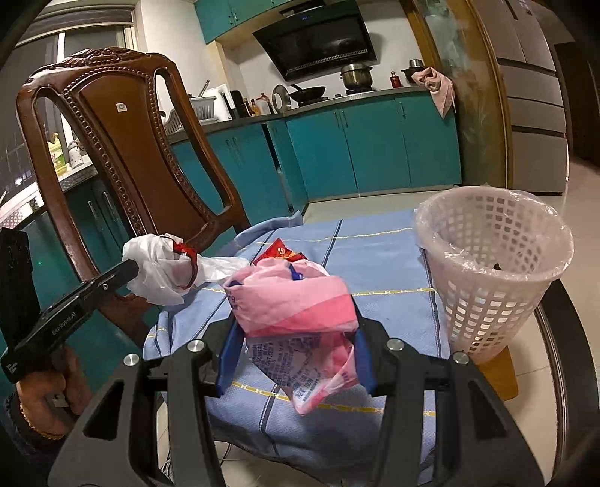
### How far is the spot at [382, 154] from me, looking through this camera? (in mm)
1495

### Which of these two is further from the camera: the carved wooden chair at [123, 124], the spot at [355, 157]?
spot at [355, 157]

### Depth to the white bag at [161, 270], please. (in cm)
18.0

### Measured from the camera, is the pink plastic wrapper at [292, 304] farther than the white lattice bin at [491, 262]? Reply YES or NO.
NO

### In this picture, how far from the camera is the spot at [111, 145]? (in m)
0.286

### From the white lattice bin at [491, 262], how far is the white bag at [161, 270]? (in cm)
56.2

